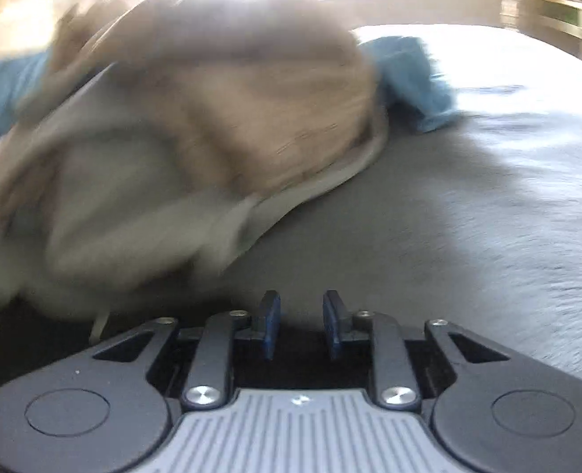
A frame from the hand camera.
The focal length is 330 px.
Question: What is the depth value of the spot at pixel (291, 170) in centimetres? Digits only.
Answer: 23.7

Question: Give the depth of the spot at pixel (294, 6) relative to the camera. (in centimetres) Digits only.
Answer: 20.7

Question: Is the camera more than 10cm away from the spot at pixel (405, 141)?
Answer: Yes

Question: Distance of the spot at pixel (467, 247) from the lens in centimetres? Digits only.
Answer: 17.8

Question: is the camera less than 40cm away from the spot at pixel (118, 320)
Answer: Yes

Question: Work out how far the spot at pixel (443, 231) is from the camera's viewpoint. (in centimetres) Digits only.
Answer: 19.4

